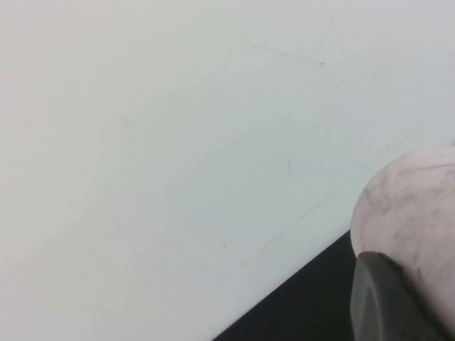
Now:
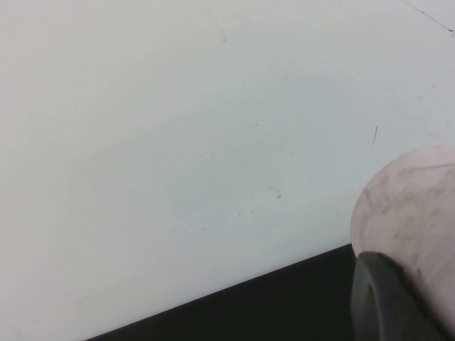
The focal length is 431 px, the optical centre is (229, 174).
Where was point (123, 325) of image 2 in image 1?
out of view
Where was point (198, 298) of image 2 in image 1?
out of view
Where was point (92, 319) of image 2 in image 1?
out of view
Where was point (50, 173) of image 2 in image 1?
out of view
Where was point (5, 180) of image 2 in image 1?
out of view
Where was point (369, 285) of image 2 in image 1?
on the gripper
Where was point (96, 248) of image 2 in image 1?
out of view
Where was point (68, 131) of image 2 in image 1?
out of view
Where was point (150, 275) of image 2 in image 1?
out of view
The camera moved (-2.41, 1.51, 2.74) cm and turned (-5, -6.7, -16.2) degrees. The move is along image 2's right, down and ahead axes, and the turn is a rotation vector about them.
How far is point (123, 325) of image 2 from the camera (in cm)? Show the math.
In image 1: out of view, so can't triangulate
Depth: about 60.3 cm
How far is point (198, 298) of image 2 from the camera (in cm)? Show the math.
In image 1: out of view, so can't triangulate
Depth: about 61.8 cm
